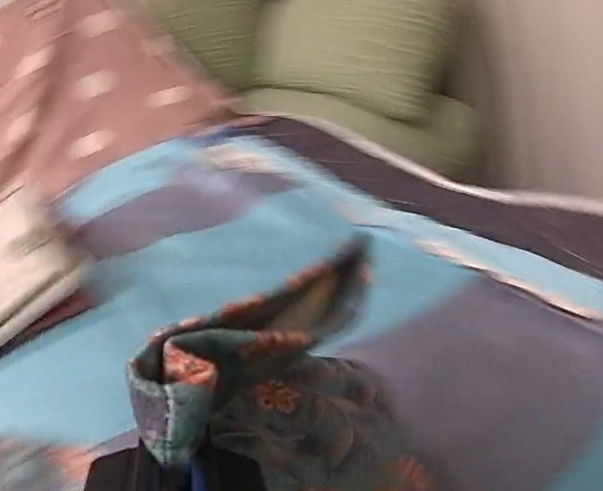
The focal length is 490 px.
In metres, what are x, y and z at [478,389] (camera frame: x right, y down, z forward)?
(0.113, 0.083, 0.278)

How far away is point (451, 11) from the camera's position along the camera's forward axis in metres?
0.819

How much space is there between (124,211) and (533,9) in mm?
816

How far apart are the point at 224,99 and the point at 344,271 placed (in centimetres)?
96.9

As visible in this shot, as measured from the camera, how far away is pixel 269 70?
116.6 cm

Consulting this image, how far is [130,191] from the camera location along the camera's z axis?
0.653 m

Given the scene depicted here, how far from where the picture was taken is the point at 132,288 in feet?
1.355

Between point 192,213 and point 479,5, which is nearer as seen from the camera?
point 192,213

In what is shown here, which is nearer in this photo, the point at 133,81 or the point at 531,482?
the point at 531,482

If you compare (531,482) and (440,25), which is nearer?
(531,482)

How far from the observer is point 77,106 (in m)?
1.010

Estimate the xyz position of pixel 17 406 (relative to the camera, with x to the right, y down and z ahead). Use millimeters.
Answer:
(-195, 113, 285)

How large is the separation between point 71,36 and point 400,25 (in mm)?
794

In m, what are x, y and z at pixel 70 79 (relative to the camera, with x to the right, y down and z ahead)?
(-0.528, -0.412, 1.026)

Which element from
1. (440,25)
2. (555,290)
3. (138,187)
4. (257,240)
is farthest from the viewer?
(440,25)

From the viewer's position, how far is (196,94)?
1.045 m

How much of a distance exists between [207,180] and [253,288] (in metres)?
0.248

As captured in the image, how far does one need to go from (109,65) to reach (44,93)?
170 millimetres

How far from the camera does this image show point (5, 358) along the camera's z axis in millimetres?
341

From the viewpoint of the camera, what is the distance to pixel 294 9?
1065mm

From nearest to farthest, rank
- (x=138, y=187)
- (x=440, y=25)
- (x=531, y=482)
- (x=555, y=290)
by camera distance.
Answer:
(x=531, y=482) → (x=555, y=290) → (x=138, y=187) → (x=440, y=25)

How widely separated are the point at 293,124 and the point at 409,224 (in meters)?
0.414

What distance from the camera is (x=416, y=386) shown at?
0.948ft
